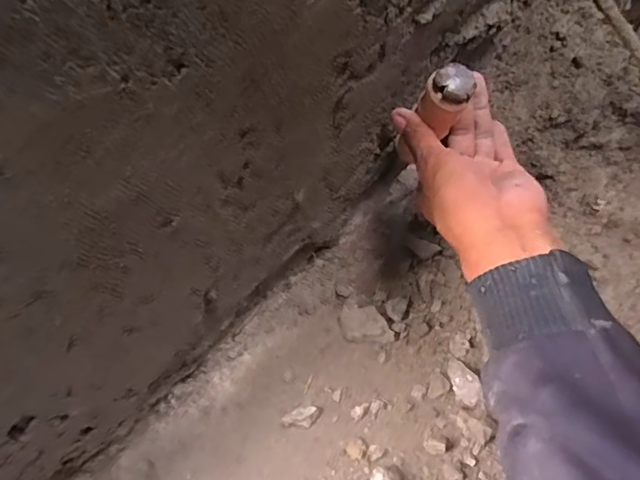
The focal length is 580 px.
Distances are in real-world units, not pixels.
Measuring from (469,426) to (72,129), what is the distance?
36.4 cm

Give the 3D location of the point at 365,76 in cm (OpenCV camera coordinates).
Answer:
(2.9, -10.5, 37.1)

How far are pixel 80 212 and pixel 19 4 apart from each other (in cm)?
10.4

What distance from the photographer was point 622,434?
247mm

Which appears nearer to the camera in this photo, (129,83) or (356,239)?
(129,83)

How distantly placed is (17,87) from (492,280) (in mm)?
253

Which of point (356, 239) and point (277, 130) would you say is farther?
point (356, 239)

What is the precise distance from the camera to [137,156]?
0.28m

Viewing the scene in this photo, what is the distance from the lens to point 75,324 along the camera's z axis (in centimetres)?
33.0

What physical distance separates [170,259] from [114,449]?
0.732ft

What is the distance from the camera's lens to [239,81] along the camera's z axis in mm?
287

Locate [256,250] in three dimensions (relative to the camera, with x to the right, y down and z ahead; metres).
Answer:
(-0.047, 0.008, 0.432)

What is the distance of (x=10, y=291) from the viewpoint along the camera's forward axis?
0.908 ft

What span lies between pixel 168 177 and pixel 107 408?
221mm

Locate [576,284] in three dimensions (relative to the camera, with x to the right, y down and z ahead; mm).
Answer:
(143, 25, 310)

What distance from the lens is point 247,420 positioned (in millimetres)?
494

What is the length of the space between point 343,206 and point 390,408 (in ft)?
0.58

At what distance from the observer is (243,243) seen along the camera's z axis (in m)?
0.41

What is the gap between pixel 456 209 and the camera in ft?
1.19

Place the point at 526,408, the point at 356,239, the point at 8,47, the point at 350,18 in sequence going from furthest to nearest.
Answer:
the point at 356,239
the point at 350,18
the point at 526,408
the point at 8,47

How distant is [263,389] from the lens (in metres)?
0.50

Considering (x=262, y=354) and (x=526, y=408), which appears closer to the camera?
(x=526, y=408)

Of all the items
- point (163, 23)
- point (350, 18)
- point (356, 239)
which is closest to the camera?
point (163, 23)
